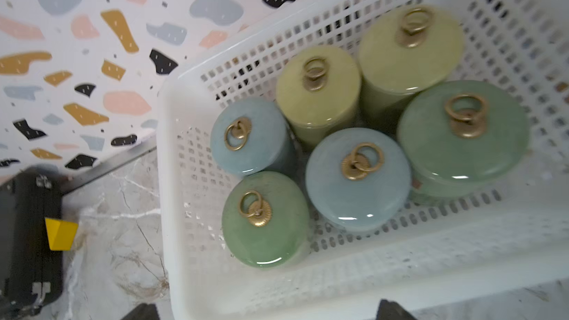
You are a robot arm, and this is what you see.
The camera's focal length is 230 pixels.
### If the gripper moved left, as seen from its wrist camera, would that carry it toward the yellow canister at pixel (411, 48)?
no

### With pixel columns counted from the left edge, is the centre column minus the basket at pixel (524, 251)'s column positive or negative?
negative

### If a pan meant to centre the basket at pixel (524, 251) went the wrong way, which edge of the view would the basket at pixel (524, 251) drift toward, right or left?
right

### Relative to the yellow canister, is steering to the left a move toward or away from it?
away from

